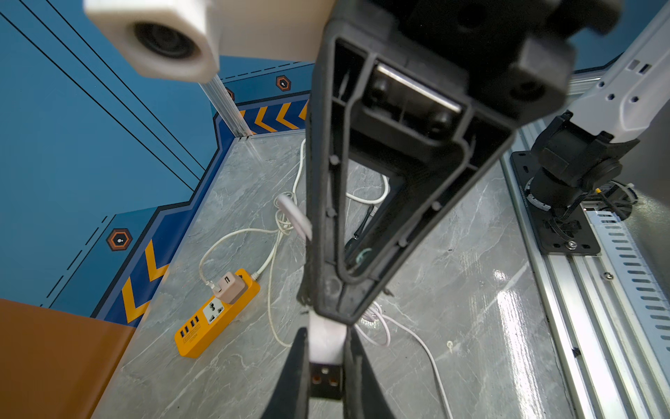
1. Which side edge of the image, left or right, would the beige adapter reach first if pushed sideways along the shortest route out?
left
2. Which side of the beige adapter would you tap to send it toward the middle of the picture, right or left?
left
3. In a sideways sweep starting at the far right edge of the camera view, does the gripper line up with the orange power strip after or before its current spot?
after
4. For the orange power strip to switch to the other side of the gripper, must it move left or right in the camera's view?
right
